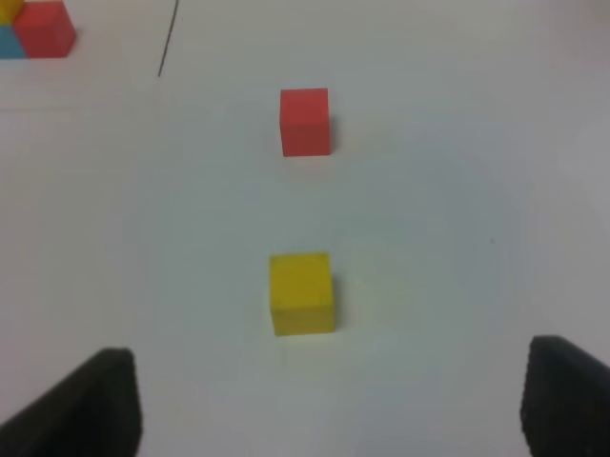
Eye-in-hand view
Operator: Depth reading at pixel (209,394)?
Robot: 0.372m
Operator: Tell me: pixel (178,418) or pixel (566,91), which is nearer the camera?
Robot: pixel (178,418)
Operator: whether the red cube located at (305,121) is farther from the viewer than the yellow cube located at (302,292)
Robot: yep
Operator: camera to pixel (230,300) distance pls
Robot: 0.415m
